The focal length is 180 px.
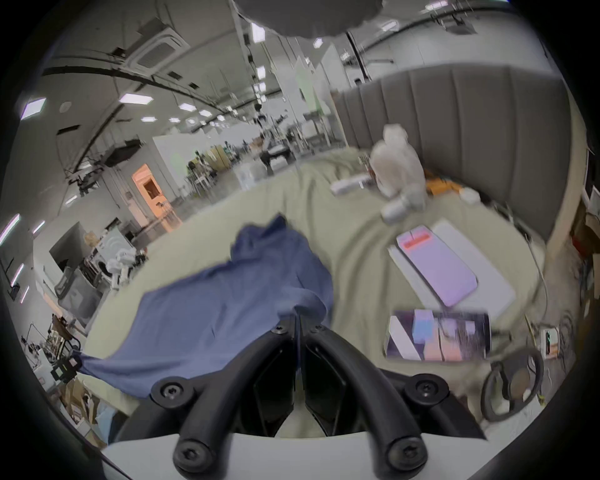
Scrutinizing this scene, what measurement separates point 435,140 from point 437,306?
481 mm

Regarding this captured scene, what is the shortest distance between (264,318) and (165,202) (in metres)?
7.828

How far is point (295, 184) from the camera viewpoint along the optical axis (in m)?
0.750

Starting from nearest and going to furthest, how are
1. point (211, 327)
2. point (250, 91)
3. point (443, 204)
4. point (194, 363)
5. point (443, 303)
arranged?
1. point (443, 303)
2. point (194, 363)
3. point (211, 327)
4. point (443, 204)
5. point (250, 91)

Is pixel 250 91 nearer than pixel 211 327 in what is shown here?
No

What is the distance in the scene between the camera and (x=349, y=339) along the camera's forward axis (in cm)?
21.4

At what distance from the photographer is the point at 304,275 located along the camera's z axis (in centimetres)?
32.7

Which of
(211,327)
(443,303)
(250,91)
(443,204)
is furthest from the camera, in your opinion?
(250,91)

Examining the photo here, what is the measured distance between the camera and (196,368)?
0.748 ft

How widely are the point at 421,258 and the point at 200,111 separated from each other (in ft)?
26.906

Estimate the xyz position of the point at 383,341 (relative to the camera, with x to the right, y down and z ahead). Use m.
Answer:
(0.109, 0.132, 0.193)

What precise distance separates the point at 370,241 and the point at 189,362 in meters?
0.434

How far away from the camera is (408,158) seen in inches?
13.82

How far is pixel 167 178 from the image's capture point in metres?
5.373

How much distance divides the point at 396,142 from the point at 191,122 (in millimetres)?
8017

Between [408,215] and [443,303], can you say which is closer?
[443,303]

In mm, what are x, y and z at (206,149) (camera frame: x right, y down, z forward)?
(-3691, -3574, 5770)

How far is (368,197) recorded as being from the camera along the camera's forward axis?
47.3 cm

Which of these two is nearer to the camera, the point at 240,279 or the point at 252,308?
the point at 252,308

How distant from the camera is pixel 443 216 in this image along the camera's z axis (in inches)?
12.25

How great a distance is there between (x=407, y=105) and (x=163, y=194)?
26.028 feet

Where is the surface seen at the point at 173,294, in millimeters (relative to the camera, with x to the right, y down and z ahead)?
(-386, 165, 437)

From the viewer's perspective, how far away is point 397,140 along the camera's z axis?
1.144ft
